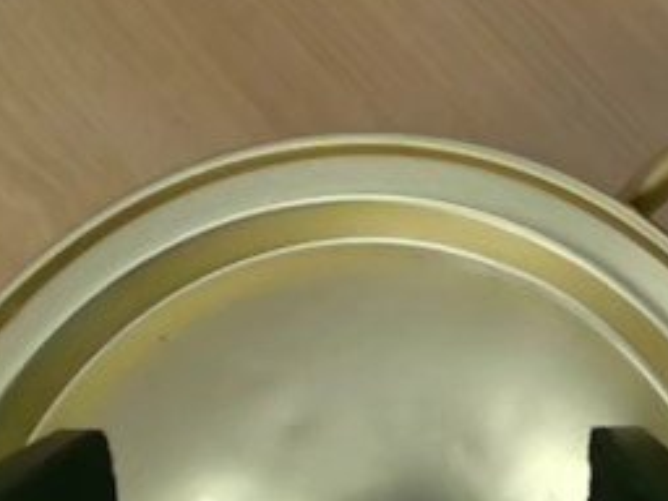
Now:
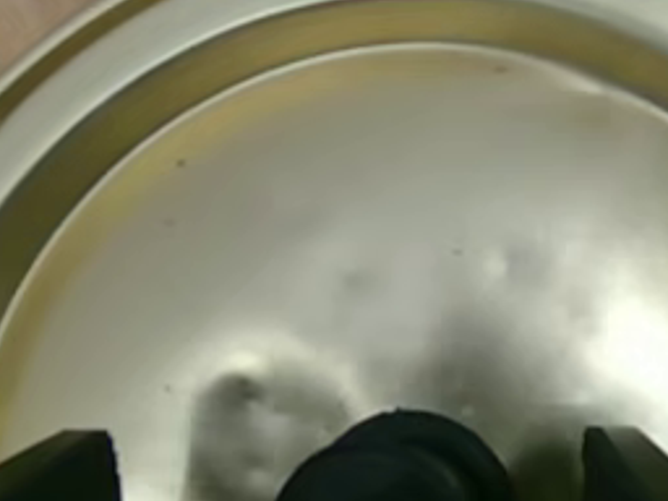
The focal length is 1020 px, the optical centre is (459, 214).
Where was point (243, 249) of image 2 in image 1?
[210, 406]
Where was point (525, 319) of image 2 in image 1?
[435, 457]
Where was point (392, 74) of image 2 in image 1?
[332, 264]
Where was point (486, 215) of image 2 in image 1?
[405, 374]
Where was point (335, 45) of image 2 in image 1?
[287, 242]
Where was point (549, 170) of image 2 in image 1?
[455, 338]
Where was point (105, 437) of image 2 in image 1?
on the gripper
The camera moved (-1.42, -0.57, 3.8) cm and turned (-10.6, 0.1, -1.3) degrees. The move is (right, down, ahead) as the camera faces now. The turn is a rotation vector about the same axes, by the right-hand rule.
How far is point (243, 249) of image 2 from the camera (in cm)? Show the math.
Same point in image 1: (210, 406)
Lens distortion: small
Corrected for the turn = (210, 406) rotated by (10.6, -0.1, 1.3) degrees = (210, 210)
Shift in y = 210 − 249 = -39 px
Pixels from centre = 210 − 214 = -4 px
Depth = (focal length × move down − pixels from centre × move ahead) / shift = (1020 × (-0.57) − (-4) × 3.8) / (-39) = (-581.4 − (-15.2)) / (-39) = -566.2 / (-39) = 14.5 cm
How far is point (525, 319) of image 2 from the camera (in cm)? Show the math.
Same point in image 1: (435, 457)
Lens distortion: small
Corrected for the turn = (435, 457) rotated by (10.6, -0.1, 1.3) degrees = (431, 263)
Shift in x = 431 − 525 = -94 px
Pixels from centre = 431 − 459 = -28 px
Depth = (focal length × move right − pixels from centre × move ahead) / shift = (1020 × (-1.42) − (-28) × 3.8) / (-94) = (-1448.4 − (-106.4)) / (-94) = -1342 / (-94) = 14.3 cm
